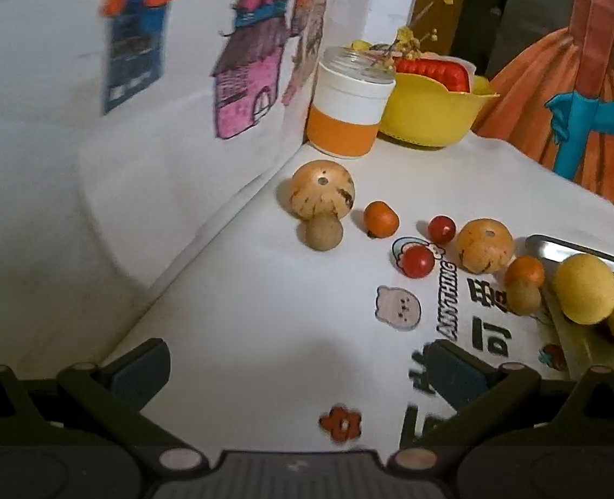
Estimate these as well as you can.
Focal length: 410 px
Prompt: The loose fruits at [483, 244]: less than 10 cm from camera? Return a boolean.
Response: false

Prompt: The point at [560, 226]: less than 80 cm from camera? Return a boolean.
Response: true

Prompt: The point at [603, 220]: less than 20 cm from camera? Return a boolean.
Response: false

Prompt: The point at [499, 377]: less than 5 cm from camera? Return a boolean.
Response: false

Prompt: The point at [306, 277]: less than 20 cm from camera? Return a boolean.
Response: false

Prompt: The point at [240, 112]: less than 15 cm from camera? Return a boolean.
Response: false

